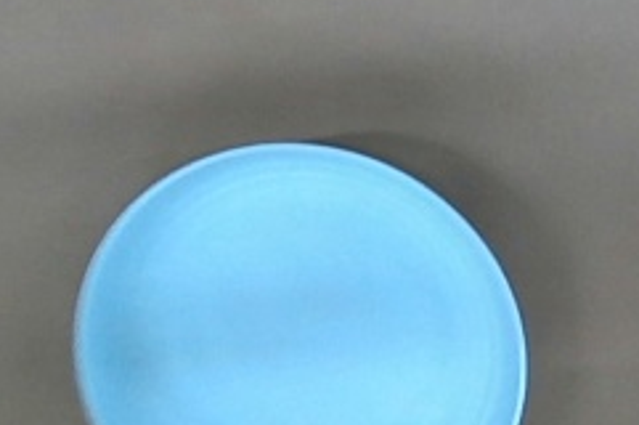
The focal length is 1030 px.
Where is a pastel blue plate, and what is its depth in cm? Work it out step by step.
Position in the image: (300, 357)
Opposite edges: (78, 355), (523, 355)
Apparent size = 523 - 78 = 445 px
Real size ≈ 19.6 cm
Distance = focal length × real size / apparent size = 1030 × 19.6 / 445 = 45.4 cm
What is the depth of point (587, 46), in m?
0.437
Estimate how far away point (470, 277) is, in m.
0.450
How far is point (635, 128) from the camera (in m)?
0.443
